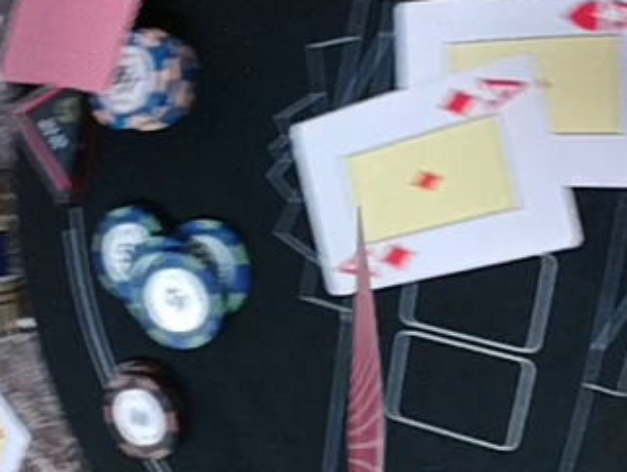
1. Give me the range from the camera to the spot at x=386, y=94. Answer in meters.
0.222
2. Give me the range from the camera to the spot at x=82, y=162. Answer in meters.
0.292
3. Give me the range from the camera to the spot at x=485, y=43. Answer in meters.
0.204
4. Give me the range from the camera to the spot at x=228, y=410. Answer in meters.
0.265
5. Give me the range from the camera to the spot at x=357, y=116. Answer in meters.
0.227
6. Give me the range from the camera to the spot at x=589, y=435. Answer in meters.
0.197
